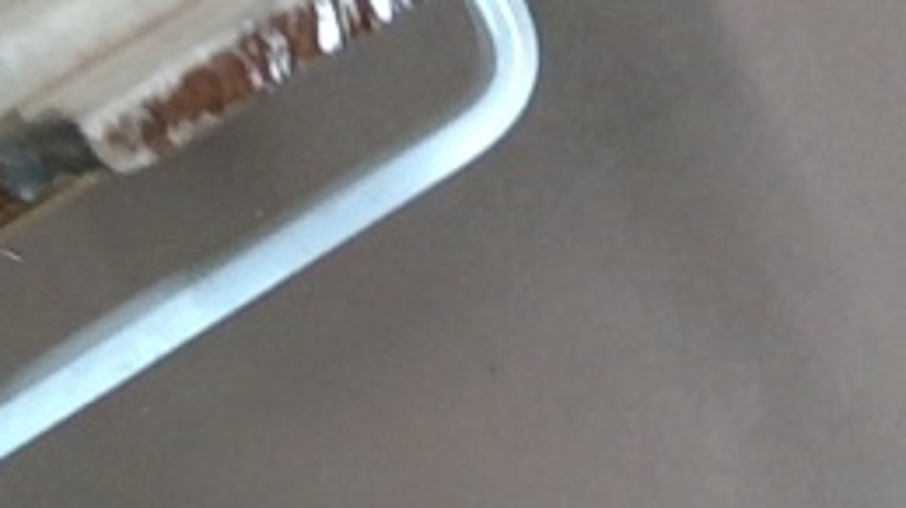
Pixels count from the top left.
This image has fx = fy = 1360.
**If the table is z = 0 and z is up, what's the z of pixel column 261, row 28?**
18.4 cm.

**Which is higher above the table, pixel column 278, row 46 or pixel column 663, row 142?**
Pixel column 278, row 46.

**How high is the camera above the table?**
35.5 cm.

